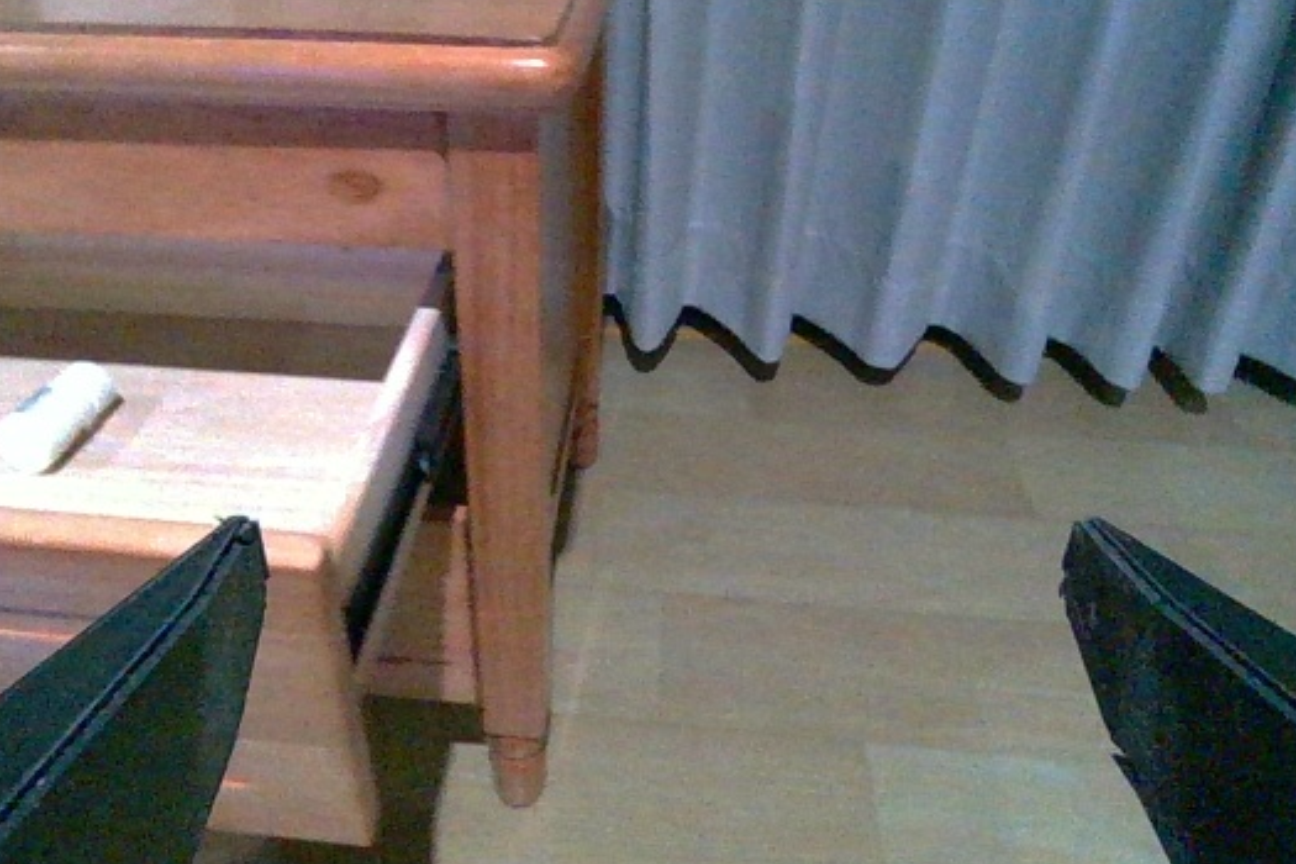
Question: Test: the bottle at pixel column 53, row 413 width greater than 70 mm?
Answer: no

Question: Report the depth value at the bottle at pixel column 53, row 413. Use a full sentence.
Answer: Measured from the camera, the bottle at pixel column 53, row 413 is 441 mm away.

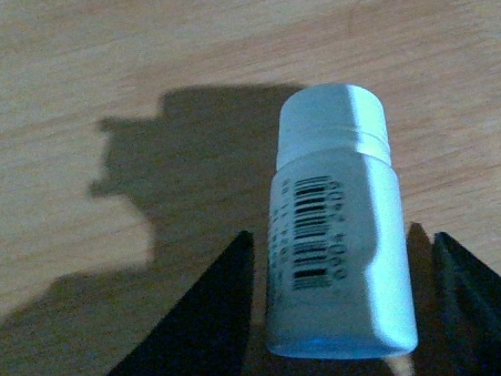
Question: Test: the medicine bottle at pixel column 337, row 245 width greater than 13 mm?
Answer: yes

Question: Report the depth value at the medicine bottle at pixel column 337, row 245. Use a full sentence.
Answer: Measured from the camera, the medicine bottle at pixel column 337, row 245 is 84 mm away.

